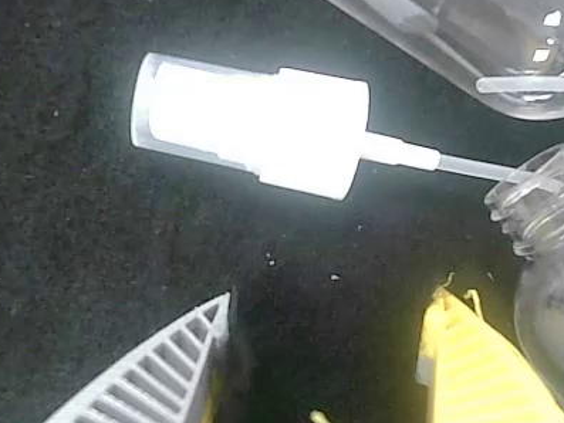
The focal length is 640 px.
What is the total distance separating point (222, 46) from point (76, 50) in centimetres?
3.3

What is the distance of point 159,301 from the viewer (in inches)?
5.76

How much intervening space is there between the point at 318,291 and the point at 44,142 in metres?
0.07

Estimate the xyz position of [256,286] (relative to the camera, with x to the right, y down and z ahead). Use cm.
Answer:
(-0.6, 1.7, 14.9)

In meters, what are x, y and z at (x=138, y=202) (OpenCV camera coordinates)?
(-0.032, -0.002, 0.146)

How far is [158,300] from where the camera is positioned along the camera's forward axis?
0.480ft

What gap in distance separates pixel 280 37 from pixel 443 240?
6.1 cm

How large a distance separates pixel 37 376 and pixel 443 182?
4.07 inches

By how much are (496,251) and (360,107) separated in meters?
0.05

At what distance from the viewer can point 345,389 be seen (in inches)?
5.83

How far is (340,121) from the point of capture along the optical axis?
0.14 m

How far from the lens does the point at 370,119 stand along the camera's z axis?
0.15m

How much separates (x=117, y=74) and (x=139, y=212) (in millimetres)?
33

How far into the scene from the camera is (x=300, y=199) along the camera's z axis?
151 millimetres

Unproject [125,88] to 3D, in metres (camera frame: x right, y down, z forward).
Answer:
(-0.036, -0.028, 0.152)

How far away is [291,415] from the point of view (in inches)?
5.81

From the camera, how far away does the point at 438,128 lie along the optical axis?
0.15 metres

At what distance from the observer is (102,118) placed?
0.15 meters
